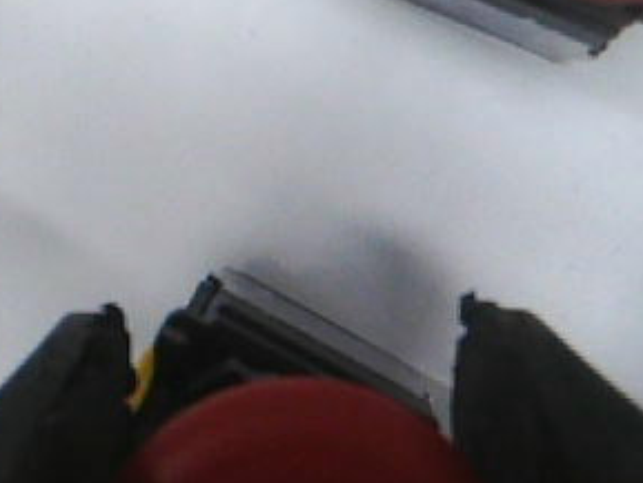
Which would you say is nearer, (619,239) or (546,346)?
(546,346)

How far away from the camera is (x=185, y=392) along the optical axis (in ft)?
0.475

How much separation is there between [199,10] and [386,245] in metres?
0.048

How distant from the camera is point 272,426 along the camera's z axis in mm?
100

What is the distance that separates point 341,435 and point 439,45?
8.7cm

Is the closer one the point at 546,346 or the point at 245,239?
the point at 546,346

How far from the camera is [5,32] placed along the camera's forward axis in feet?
0.560

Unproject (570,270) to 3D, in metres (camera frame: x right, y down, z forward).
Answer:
(0.039, 0.004, 0.173)

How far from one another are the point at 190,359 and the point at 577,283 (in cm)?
6.5

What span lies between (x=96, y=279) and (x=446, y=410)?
59 millimetres

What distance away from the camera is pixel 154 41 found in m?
0.171

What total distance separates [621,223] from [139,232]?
0.076m

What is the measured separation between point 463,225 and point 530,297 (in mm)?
15

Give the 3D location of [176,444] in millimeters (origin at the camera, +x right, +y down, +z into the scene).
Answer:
(-13, 18, 101)

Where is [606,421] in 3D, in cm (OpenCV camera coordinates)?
(2.5, 1.5, 9.8)

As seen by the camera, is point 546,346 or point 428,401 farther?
point 428,401

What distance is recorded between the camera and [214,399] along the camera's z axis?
103 mm

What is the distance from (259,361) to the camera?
0.144m

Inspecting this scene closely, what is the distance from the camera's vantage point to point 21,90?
171 millimetres

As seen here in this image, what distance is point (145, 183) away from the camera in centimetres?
17.2

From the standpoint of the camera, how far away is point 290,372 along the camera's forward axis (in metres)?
0.144
